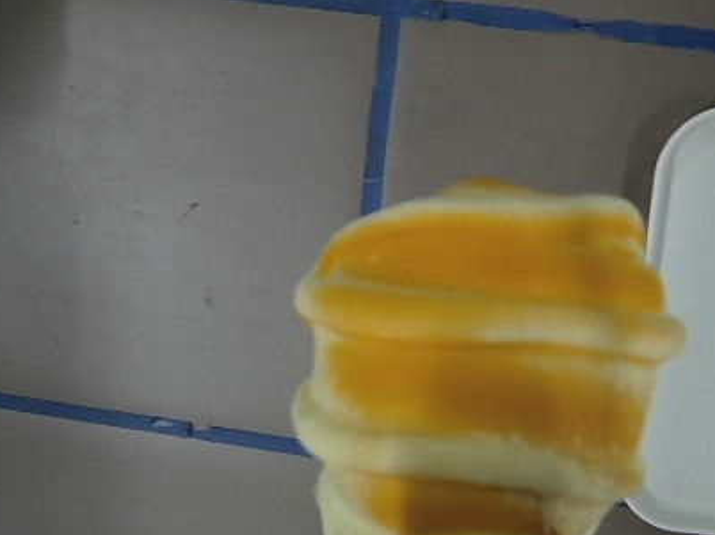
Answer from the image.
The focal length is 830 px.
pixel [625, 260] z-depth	156 millimetres.
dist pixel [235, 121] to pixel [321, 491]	297 millimetres.
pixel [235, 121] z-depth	427 millimetres.
